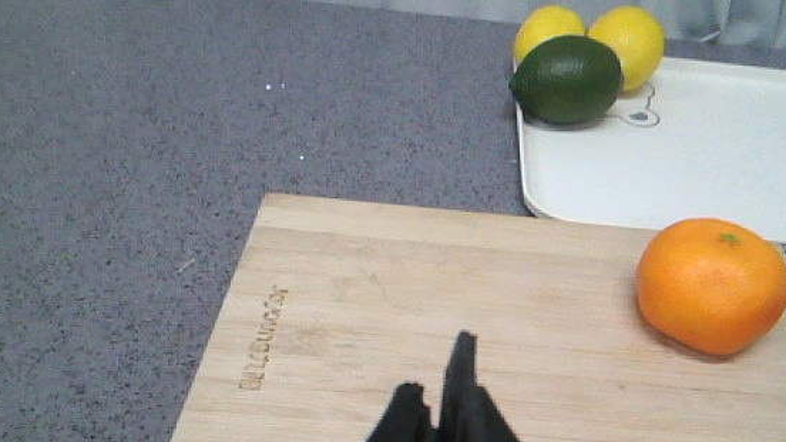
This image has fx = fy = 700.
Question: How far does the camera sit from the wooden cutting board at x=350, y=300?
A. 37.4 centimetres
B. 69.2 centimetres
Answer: A

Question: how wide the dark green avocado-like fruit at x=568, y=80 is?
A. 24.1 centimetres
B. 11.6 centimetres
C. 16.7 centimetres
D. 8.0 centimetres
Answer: D

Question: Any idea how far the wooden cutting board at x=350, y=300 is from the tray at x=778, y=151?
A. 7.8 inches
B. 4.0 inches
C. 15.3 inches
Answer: C

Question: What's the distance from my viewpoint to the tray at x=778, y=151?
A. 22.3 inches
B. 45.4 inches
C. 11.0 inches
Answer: A

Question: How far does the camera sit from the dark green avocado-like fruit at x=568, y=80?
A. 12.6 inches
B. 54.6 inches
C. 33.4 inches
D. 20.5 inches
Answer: D

